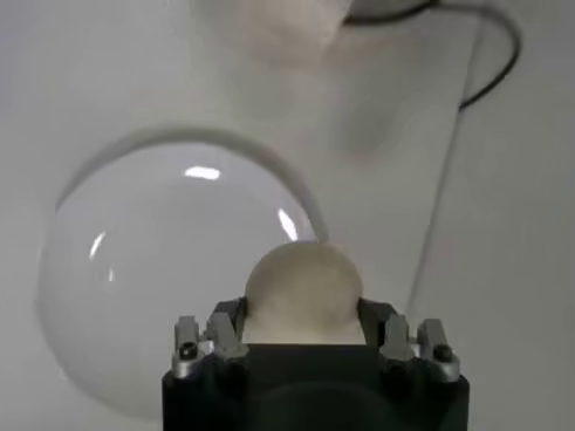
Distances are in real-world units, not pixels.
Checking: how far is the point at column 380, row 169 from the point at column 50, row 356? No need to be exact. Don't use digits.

four hundred fifty-six millimetres

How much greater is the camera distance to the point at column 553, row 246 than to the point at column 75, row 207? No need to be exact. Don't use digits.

one hundred eighty-six millimetres

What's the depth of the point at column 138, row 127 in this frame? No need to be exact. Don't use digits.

four hundred thirty-five millimetres

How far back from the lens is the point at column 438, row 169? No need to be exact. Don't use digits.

five hundred thirty-six millimetres

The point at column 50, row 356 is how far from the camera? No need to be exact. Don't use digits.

four hundred twenty-three millimetres

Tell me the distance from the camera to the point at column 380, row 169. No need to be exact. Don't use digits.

five hundred fifteen millimetres

